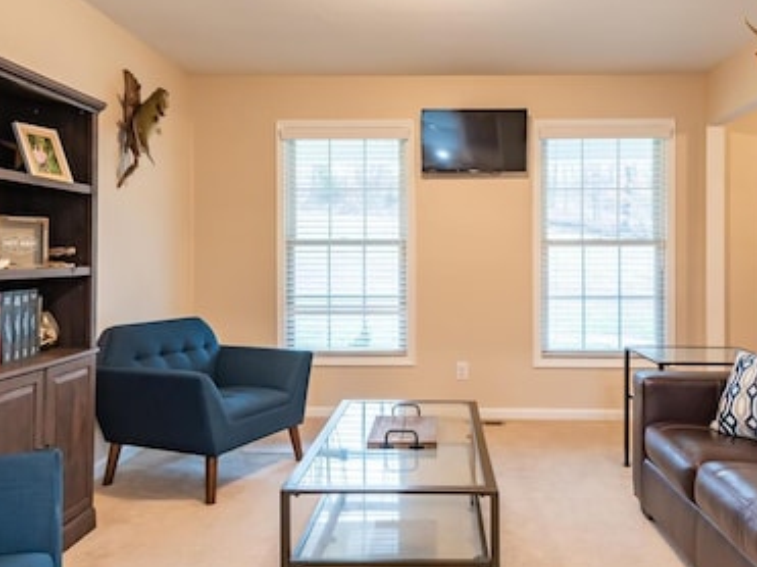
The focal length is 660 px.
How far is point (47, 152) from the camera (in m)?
2.625
